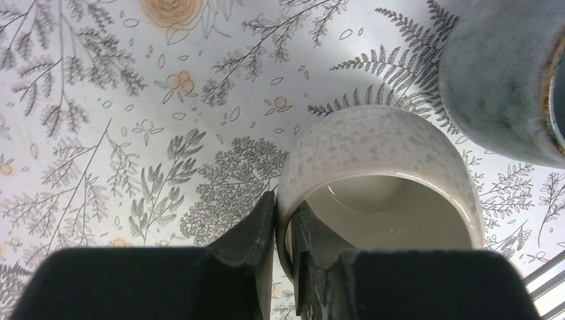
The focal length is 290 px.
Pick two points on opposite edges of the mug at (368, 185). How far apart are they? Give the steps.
Actual size ≈ 8.0 cm
Endpoints: (276, 201), (467, 169)
Size in pixels = √((467 − 276)² + (201 − 169)²) = 194 px
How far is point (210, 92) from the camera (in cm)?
19.1
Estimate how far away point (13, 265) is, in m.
0.241
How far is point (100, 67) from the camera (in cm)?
18.6
